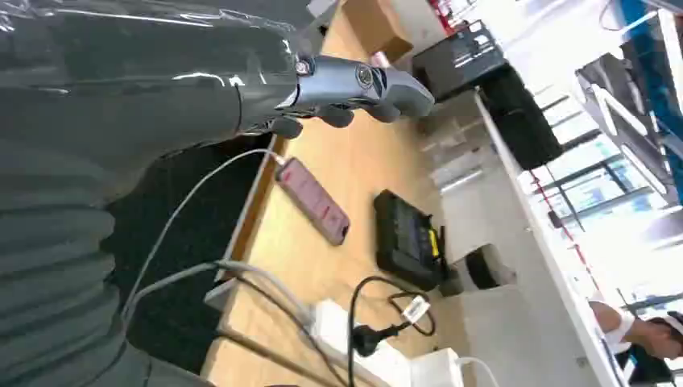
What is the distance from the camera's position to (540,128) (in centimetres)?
88.1

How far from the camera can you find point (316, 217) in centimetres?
51.9

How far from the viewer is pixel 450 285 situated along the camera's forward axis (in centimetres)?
73.3

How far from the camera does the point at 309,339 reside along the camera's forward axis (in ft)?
1.312

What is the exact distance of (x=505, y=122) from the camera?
914 mm

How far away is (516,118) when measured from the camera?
2.932ft

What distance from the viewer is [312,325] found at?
402 mm
